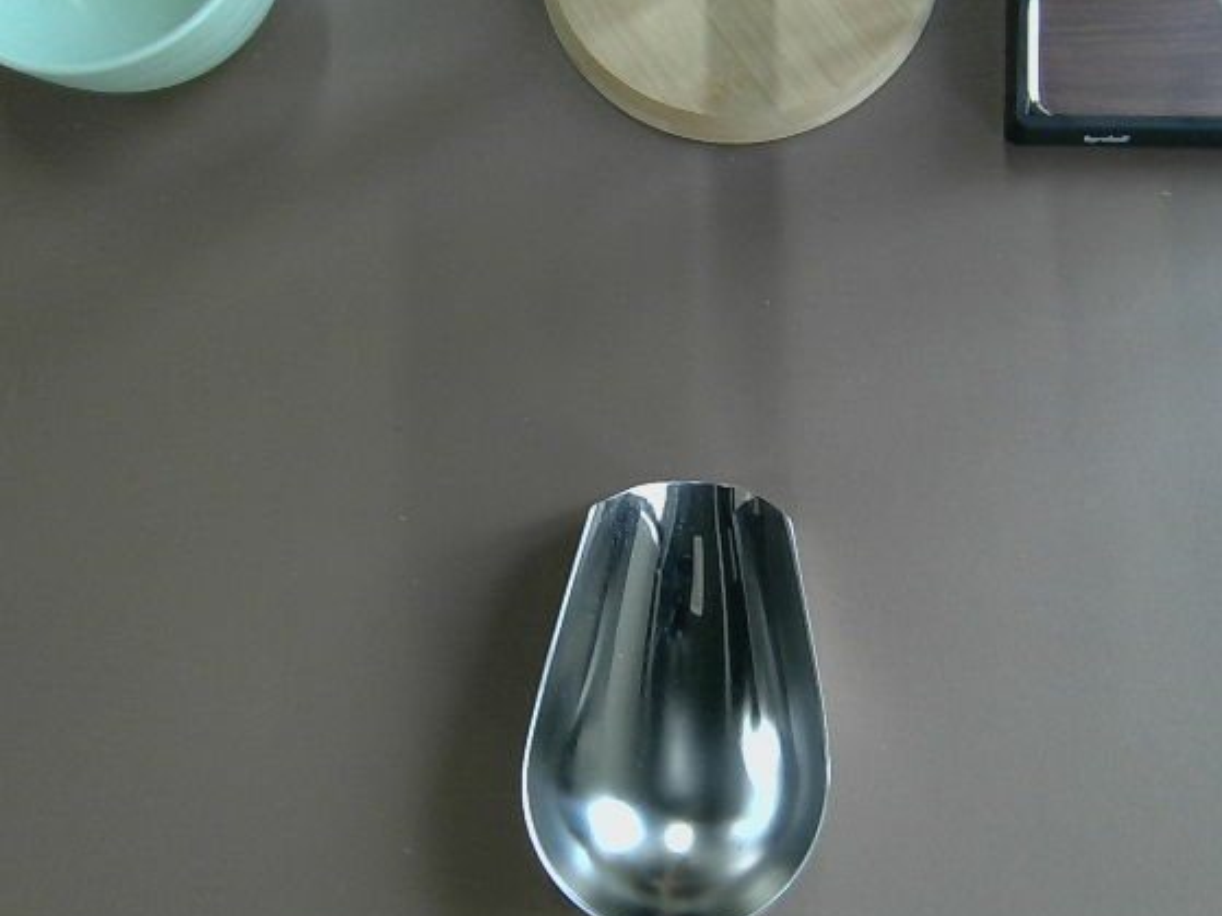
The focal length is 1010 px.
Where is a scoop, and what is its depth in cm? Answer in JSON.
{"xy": [678, 759], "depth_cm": 33.5}
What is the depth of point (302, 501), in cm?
37.4
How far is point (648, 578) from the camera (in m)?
0.347
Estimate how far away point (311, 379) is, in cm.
37.8
